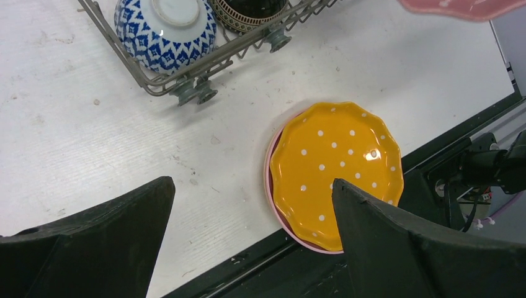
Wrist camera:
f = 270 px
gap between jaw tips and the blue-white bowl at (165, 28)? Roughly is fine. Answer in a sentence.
The blue-white bowl is 215 mm away.
